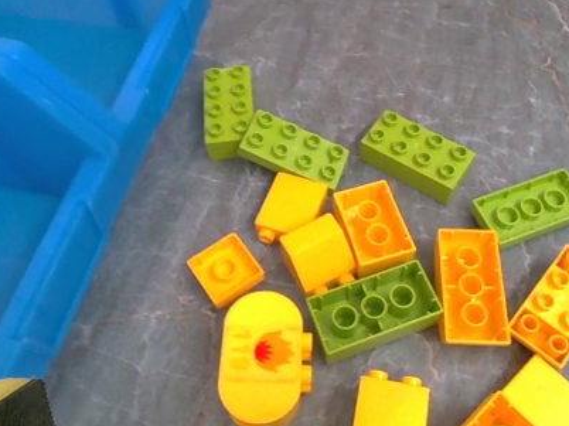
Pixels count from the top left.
- If the image were rotated 90 degrees counterclockwise, would the small green brick near 278,143 be below or above the lime green square lego near 544,203?
- below
- For someone standing opposite the camera and facing it, is the small green brick near 278,143 to their right or left of the lime green square lego near 544,203?
- right
